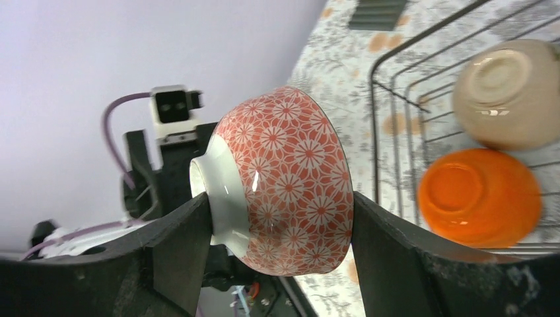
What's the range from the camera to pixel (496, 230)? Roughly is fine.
27cm
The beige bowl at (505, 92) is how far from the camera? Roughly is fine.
27cm
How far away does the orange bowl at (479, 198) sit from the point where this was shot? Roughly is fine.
27cm
